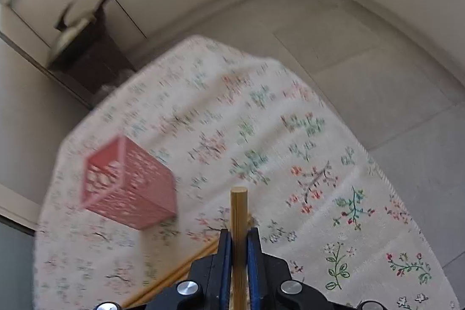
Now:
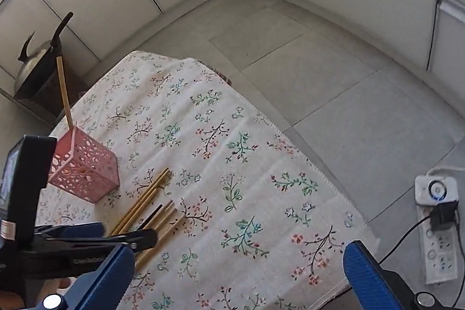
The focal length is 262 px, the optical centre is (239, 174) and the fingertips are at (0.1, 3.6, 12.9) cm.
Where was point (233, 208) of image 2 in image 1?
[336, 286]
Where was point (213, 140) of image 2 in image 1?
[315, 188]
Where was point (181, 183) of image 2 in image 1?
[269, 238]
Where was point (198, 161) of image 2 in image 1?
[294, 214]
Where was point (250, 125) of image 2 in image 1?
[363, 178]
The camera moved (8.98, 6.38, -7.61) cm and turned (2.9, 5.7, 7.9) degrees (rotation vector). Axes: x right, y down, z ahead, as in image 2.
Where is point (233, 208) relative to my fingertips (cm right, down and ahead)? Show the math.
Match in image 1: (336, 286)
Lens distortion: too large to triangulate
Depth ≈ 29.1 cm
Right of the camera = (x - centre x) × depth / focal length = (233 - 239) × 29.1 / 262 = -0.7 cm
Down from the camera = (y - centre y) × depth / focal length = (208 - 174) × 29.1 / 262 = 3.8 cm
From the fingertips = (right, down, depth) - fingertips = (-0.7, 3.8, 29.1) - (0.1, 3.6, 12.9) = (-0.8, 0.2, 16.2) cm
Between the fingers? no
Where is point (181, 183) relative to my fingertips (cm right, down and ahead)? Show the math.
Match in image 1: (269, 238)
Lens distortion: small
Corrected for the turn = (269, 238) rotated by (-2.9, -5.7, -7.9) degrees = (253, 249)
Shift in x = 253 - 181 = 72 px
Pixels from centre = 253 - 239 = 14 px
Depth = (focal length × move right - pixels from centre × move ahead) / shift = (262 × 8.98 - 14 × (-7.61)) / 72 = (2352.76 - (-106.54)) / 72 = 2459.3 / 72 = 34.2 cm
Right of the camera = (x - centre x) × depth / focal length = (181 - 239) × 34.2 / 262 = -7.6 cm
Down from the camera = (y - centre y) × depth / focal length = (183 - 174) × 34.2 / 262 = 1.2 cm
From the fingertips = (right, down, depth) - fingertips = (-7.6, 1.2, 34.2) - (0.1, 3.6, 12.9) = (-7.7, -2.4, 21.3) cm
Between the fingers? no
